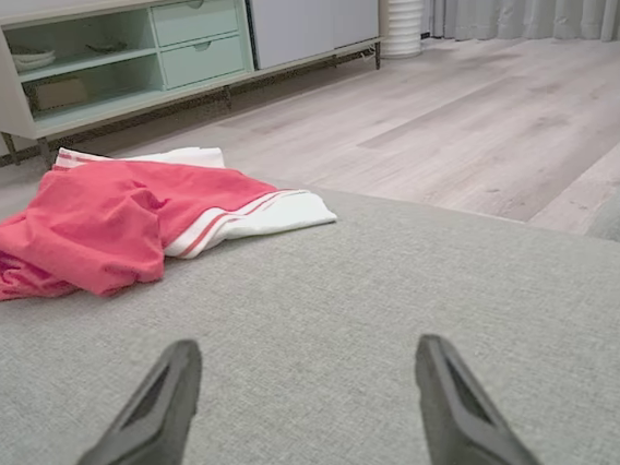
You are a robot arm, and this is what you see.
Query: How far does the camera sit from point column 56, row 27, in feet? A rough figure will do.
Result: 7
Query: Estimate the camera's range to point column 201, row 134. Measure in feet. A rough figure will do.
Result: 7
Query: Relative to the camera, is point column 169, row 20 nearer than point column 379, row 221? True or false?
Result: false
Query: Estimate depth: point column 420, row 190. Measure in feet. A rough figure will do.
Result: 5
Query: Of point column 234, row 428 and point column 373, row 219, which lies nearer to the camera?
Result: point column 234, row 428
